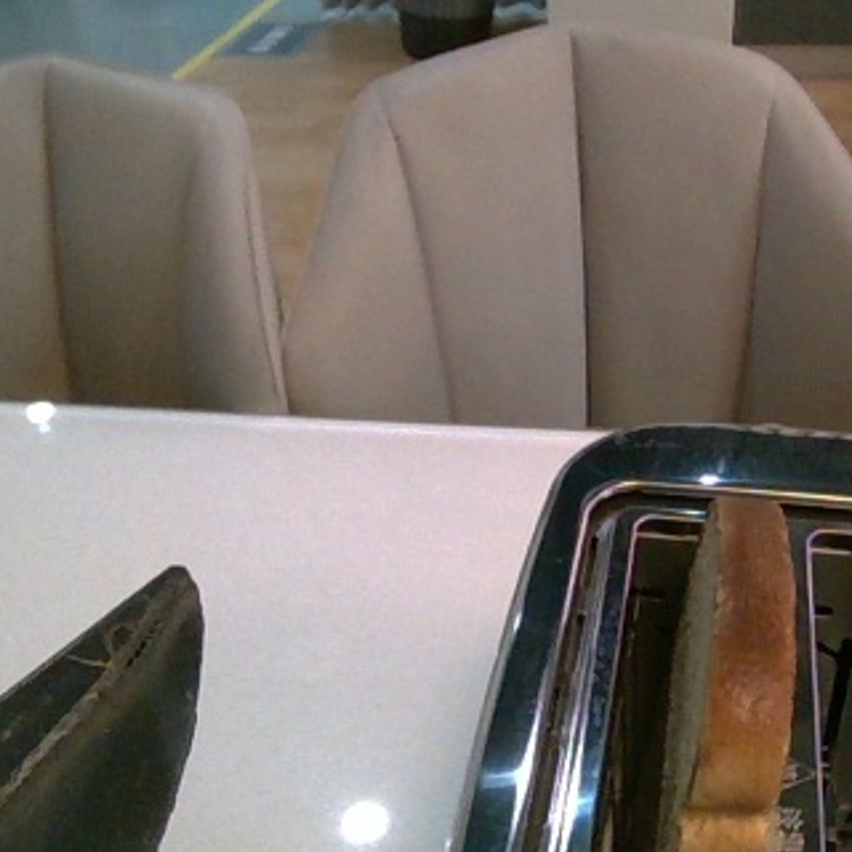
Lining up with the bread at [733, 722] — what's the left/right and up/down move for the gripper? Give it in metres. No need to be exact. 0.03 to the right and 0.10 down
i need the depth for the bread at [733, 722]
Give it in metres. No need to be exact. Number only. 0.22
